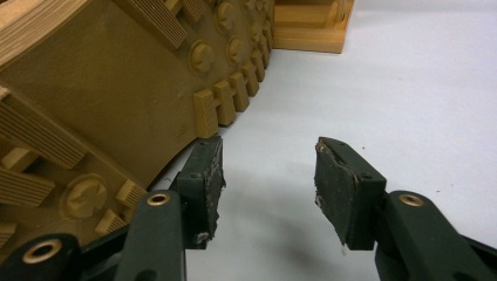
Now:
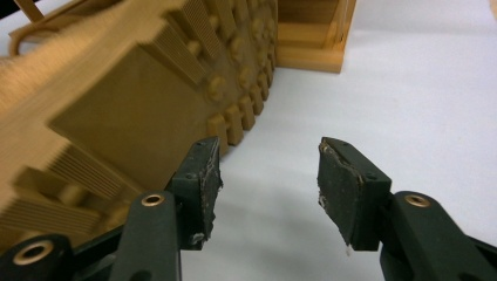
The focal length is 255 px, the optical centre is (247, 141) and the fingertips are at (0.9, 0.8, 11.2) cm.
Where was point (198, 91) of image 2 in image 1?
[180, 58]
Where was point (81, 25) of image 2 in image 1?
out of view
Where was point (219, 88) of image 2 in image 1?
[205, 57]
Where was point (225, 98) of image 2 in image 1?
[213, 71]
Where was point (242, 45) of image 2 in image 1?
[230, 10]
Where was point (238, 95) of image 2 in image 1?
[228, 69]
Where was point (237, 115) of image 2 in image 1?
[227, 91]
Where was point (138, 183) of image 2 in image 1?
[112, 157]
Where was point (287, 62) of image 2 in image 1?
[285, 43]
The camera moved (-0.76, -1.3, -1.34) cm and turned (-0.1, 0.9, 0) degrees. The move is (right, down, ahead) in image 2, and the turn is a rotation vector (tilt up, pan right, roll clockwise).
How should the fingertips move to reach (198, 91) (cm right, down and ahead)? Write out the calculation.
Match in image 1: (180, 58)
Lens distortion: small
Without the rotation = (180, 58) rotated by (0.1, -0.9, 0) degrees = (176, 57)
Shift in y = 57 − 91 = -34 px
Pixels from centre = 57 − 141 = -84 px
Depth = (focal length × move down − pixels from centre × move ahead) / shift = (255 × (-1.3) − (-84) × (-1.34)) / (-34) = (-331.5 − 112.56) / (-34) = -444.06 / (-34) = 13.1 cm
Right of the camera = (x − centre x) × depth / focal length = (198 − 247) × 13.1 / 255 = -2.5 cm
Down from the camera = (y − centre y) × depth / focal length = (91 − 141) × 13.1 / 255 = -2.6 cm
Offset = (right, down, depth) − fingertips = (-2.5, -2.6, 13.1) − (0.9, 0.8, 11.2) = (-3.4, -3.4, 1.9) cm
Between the fingers? no
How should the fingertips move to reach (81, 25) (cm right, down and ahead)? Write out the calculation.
Match in image 1: out of view, so can't triangulate
Estimated depth ≈ 12.0 cm
Right of the camera = (x − centre x) × depth / focal length = (81 − 247) × 12.0 / 255 = -7.8 cm
Down from the camera = (y − centre y) × depth / focal length = (25 − 141) × 12.0 / 255 = -5.5 cm
Offset = (right, down, depth) − fingertips = (-7.8, -5.5, 12.0) − (0.9, 0.8, 11.2) = (-8.7, -6.3, 0.8) cm
Between the fingers? no
